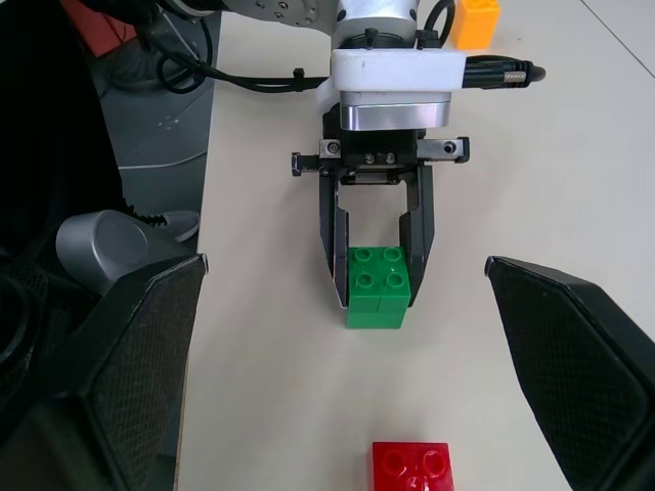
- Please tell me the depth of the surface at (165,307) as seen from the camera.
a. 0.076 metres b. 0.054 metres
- a
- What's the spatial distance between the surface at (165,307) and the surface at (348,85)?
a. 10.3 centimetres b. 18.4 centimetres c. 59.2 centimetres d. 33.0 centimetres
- a
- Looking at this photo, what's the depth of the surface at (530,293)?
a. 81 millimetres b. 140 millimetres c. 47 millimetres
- a
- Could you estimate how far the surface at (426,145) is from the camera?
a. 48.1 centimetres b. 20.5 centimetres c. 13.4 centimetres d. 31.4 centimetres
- b
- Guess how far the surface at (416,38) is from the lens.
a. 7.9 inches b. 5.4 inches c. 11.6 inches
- a
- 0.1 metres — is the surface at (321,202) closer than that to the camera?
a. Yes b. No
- b
